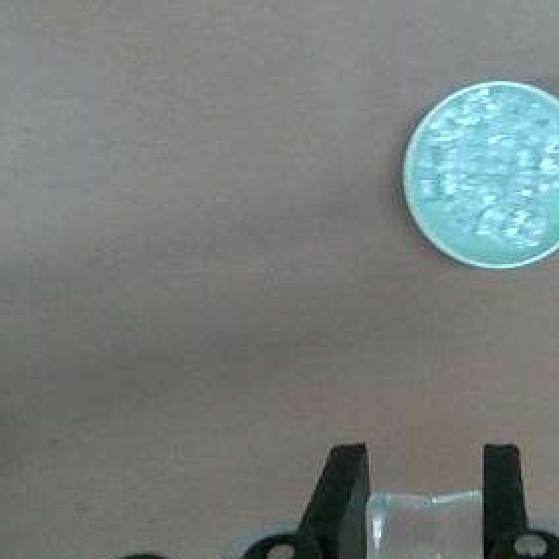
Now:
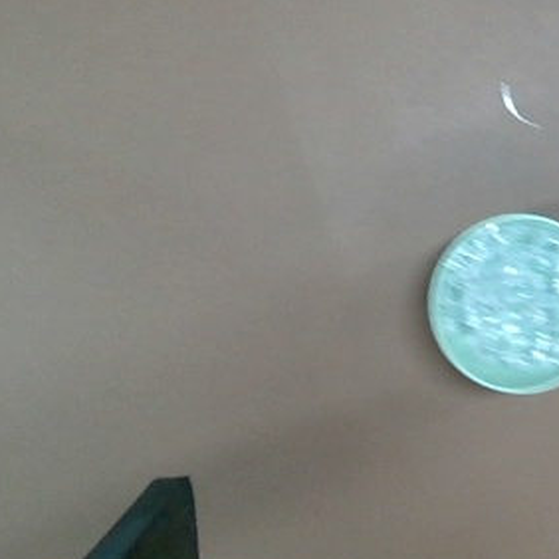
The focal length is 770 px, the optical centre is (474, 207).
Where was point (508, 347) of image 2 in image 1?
[480, 219]
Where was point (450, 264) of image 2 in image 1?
[435, 125]
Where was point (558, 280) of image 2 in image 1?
[543, 157]
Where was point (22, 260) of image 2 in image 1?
[12, 62]
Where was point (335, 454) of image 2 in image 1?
[300, 299]
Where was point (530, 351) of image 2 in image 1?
[502, 226]
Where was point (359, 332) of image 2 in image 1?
[336, 181]
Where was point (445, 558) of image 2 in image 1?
[395, 413]
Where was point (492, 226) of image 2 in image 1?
[484, 92]
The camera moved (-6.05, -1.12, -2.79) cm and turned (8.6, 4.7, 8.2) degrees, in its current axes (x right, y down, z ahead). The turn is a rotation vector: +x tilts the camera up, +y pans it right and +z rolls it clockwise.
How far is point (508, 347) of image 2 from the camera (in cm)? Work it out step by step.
Same point in image 1: (480, 219)
Lens distortion: small
Without the rotation = (480, 219) rotated by (-8.6, -4.7, -8.2) degrees = (427, 339)
Shift in x = 427 - 508 = -81 px
Pixels from centre = 427 - 474 = -47 px
Depth = (focal length * move right - pixels from centre * move ahead) / shift = (770 * (-6.05) - (-47) * (-2.79)) / (-81) = (-4658.5 - 131.13) / (-81) = -4789.63 / (-81) = 59.1 cm
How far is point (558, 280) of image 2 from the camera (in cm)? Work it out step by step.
Same point in image 1: (543, 157)
Lens distortion: small
Without the rotation = (543, 157) rotated by (-8.6, -4.7, -8.2) degrees = (480, 268)
Shift in x = 480 - 558 = -78 px
Pixels from centre = 480 - 474 = 6 px
Depth = (focal length * move right - pixels from centre * move ahead) / shift = (770 * (-6.05) - 6 * (-2.79)) / (-78) = (-4658.5 - (-16.74)) / (-78) = -4641.76 / (-78) = 59.5 cm
